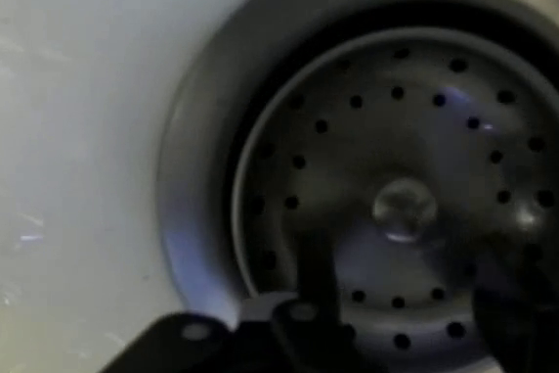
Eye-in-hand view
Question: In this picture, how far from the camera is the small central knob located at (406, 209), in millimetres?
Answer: 157 mm.

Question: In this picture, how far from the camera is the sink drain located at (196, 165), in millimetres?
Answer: 154 mm.

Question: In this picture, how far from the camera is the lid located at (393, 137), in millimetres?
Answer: 152 mm.

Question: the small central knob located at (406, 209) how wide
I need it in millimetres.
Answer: 13 mm.

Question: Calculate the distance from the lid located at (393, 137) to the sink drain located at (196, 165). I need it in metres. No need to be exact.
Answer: 0.04 m.

